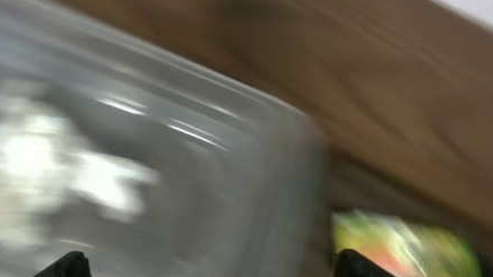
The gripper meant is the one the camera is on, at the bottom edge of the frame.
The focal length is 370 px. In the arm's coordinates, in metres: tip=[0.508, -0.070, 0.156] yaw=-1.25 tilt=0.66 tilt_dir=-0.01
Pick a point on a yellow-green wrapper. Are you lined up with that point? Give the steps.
Yellow-green wrapper: at (405, 252)
Where the gripper would land if lowered vertically: (149, 226)
Offset right in the image ≈ 0.194 m
Offset up in the image ≈ -0.021 m
Image right, in the arm's axes = (cos(yaw), sin(yaw)) = (cos(-1.25), sin(-1.25)) = (0.315, -0.949)
Image up, in the arm's axes = (-sin(yaw), cos(yaw)) = (0.949, 0.315)
Move = offset right · image right + offset up · image up = 0.194 · (0.315, -0.949) + (-0.021) · (0.949, 0.315) = (0.041, -0.191) m
Target = tip + move = (0.508, -0.070) + (0.041, -0.191) = (0.549, -0.261) m
Distance to move = √(0.041² + (-0.191)²) = 0.195 m
Lined up (within 0.02 m)? 0.195 ≥ 0.02, so no
